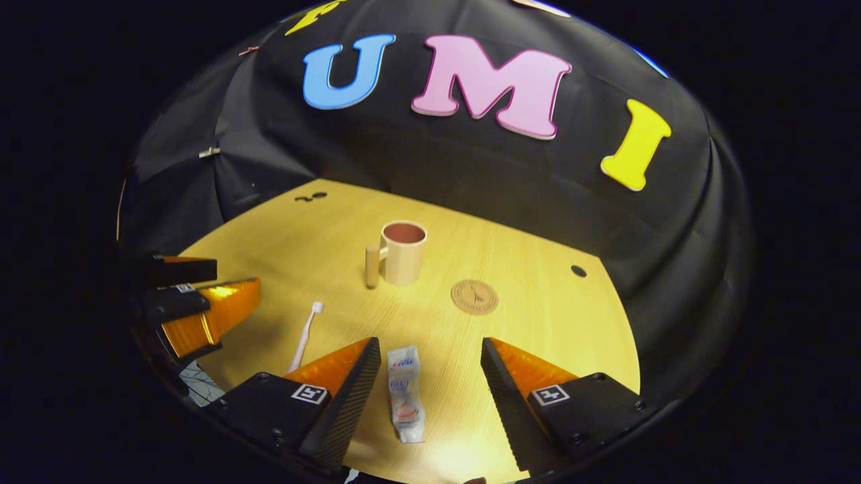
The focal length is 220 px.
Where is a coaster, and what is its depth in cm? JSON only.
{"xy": [474, 297], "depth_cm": 37.0}
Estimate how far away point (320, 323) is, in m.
0.277
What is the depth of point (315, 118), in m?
0.533
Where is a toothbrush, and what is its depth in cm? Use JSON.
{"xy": [304, 335], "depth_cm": 25.0}
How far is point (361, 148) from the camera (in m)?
0.601
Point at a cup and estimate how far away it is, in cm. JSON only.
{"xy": [402, 252], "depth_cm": 34.5}
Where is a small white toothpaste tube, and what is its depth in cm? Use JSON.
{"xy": [405, 393], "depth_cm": 19.7}
